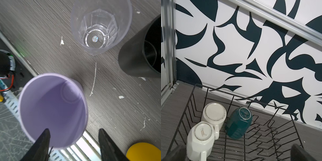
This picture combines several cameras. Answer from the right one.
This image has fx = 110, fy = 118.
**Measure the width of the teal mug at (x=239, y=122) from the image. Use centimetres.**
7.5 centimetres

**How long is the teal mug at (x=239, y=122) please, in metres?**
0.130 metres

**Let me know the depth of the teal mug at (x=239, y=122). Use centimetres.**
36.8 centimetres

